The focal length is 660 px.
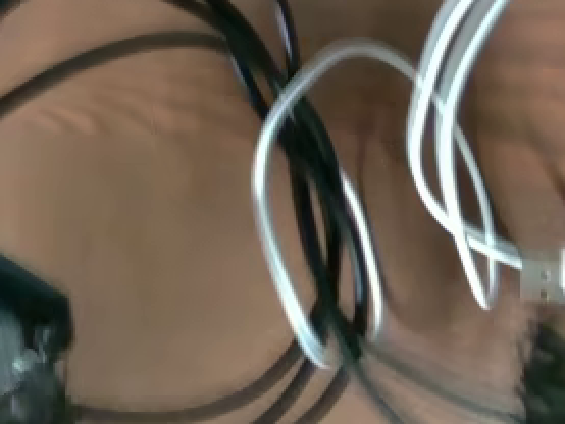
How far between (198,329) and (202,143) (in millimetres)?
99

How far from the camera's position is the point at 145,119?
0.408 meters

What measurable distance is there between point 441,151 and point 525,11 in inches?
2.30

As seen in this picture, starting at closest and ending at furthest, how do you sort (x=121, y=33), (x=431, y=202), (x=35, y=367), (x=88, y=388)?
(x=35, y=367) → (x=431, y=202) → (x=88, y=388) → (x=121, y=33)

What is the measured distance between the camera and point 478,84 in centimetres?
24.3

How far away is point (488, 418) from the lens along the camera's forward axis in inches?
8.62

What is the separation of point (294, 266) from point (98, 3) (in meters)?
0.305

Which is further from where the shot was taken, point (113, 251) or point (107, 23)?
point (107, 23)

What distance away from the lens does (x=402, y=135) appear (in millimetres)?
264

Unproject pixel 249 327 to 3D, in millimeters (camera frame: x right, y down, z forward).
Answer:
(-15, 52, 306)

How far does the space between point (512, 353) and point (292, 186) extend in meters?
0.123

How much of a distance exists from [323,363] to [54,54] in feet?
1.260

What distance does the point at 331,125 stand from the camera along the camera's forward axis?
294 mm

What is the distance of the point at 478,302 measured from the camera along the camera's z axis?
0.749ft

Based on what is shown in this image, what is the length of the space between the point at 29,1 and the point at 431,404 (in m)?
0.535

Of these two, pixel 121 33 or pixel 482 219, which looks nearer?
pixel 482 219

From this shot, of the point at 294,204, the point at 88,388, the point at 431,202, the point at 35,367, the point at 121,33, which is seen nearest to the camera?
the point at 35,367

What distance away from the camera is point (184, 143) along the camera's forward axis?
37.4 cm

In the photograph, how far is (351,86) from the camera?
0.288 m

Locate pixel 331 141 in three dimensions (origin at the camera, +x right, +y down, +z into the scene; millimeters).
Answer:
(22, -31, 291)

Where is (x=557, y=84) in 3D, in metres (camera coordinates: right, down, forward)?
(0.093, -0.043, 0.221)

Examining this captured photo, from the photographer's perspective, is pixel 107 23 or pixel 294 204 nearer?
pixel 294 204

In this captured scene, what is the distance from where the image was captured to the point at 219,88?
1.176 ft
